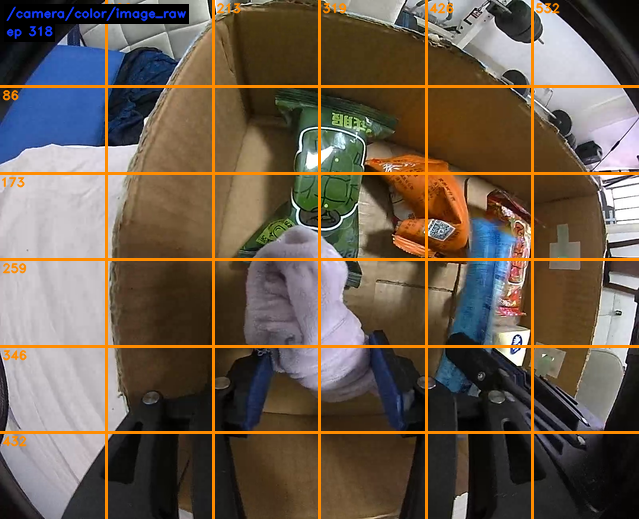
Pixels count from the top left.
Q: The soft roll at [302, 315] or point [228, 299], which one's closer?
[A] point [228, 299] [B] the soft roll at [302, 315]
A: [B] the soft roll at [302, 315]
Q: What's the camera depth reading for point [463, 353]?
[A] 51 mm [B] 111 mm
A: [B] 111 mm
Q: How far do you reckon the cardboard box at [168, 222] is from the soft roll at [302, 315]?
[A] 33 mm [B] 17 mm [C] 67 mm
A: [C] 67 mm
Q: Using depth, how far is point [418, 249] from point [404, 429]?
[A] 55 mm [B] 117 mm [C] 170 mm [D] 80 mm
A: [B] 117 mm
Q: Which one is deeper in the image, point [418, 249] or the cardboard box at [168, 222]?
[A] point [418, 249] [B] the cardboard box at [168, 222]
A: [A] point [418, 249]
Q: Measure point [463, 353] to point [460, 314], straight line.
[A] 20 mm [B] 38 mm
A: [B] 38 mm
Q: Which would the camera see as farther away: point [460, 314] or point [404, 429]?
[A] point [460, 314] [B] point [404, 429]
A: [A] point [460, 314]
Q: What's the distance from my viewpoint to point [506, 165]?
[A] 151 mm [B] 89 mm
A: [A] 151 mm
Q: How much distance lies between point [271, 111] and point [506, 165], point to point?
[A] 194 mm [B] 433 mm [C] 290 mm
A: [A] 194 mm
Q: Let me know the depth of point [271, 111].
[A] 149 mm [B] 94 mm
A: [A] 149 mm
